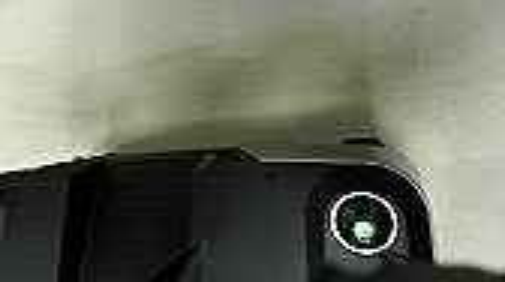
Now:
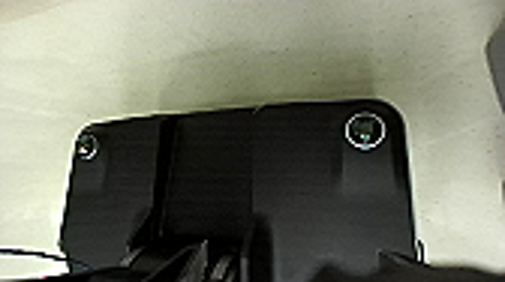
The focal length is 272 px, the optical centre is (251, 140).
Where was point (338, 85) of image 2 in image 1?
[327, 105]
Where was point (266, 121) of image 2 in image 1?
[208, 192]
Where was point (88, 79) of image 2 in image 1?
[26, 95]
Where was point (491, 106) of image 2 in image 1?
out of view
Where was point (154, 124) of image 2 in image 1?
[61, 181]
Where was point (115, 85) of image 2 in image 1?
[57, 103]
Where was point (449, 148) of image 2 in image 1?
[477, 194]
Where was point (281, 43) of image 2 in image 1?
[253, 49]
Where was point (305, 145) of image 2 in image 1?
[267, 238]
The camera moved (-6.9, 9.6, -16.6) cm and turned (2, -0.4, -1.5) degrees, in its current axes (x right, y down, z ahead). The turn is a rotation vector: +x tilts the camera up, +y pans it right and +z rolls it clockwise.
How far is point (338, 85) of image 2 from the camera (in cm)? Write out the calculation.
In image 1: (327, 105)
Lens distortion: small
Corrected for the turn = (327, 105) rotated by (-2, 0.4, 1.5) degrees = (330, 117)
Shift in y = 117 - 85 = 32 px
Pixels from centre = 117 - 140 = -23 px
Depth = (focal length · move down - pixels from centre · move ahead) / shift = (272 · 9.6 - (-23) · (-16.6)) / 32 = (2611.2 - 381.8) / 32 = 2229.4 / 32 = 69.7 cm
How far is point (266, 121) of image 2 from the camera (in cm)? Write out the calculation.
In image 1: (208, 192)
Lens distortion: small
Corrected for the turn = (208, 192) rotated by (-2, 0.4, 1.5) degrees = (208, 201)
Shift in y = 201 - 121 = 80 px
Pixels from centre = 201 - 140 = 61 px
Depth = (focal length · move down - pixels from centre · move ahead) / shift = (272 · 9.6 - 61 · (-16.6)) / 80 = (2611.2 - (-1012.6)) / 80 = 3623.8 / 80 = 45.3 cm
